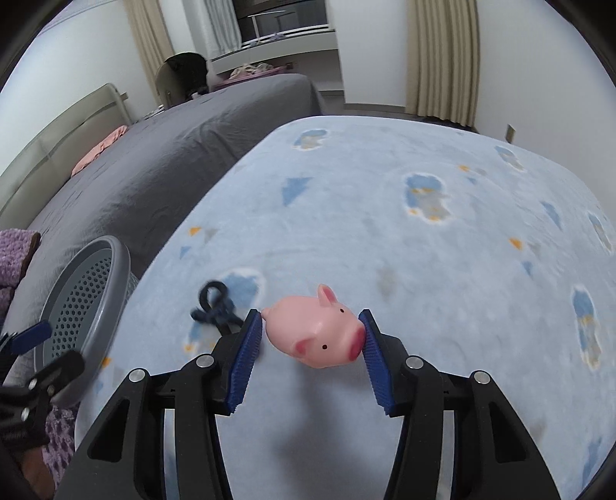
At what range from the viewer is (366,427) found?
110 millimetres

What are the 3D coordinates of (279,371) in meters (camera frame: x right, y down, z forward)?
(-0.020, 0.070, 0.140)

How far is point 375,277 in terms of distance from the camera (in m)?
0.173

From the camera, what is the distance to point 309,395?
0.421ft

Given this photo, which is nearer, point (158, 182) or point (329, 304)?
point (329, 304)

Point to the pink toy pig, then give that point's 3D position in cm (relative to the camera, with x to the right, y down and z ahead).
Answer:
[316, 332], at (0.3, 2.9, 9.4)

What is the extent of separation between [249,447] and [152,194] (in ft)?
1.719

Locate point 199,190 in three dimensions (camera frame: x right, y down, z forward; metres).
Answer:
(-0.286, -0.188, 0.548)

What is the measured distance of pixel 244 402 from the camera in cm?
12.9

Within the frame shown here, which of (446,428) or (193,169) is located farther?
(193,169)

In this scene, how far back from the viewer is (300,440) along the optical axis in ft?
0.363

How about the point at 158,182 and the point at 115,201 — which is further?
the point at 158,182

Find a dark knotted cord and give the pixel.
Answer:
(216, 307)

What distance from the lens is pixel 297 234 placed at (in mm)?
212

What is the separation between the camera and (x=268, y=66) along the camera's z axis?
5.476ft

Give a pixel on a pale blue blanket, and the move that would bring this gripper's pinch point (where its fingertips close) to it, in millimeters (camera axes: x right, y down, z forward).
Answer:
[385, 215], offset (69, -81, 82)

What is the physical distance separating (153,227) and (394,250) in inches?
19.90

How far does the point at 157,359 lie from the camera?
0.153 m

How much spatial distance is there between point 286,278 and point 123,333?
0.173 m

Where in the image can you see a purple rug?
(15, 253)

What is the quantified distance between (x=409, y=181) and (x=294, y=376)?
22.8 centimetres
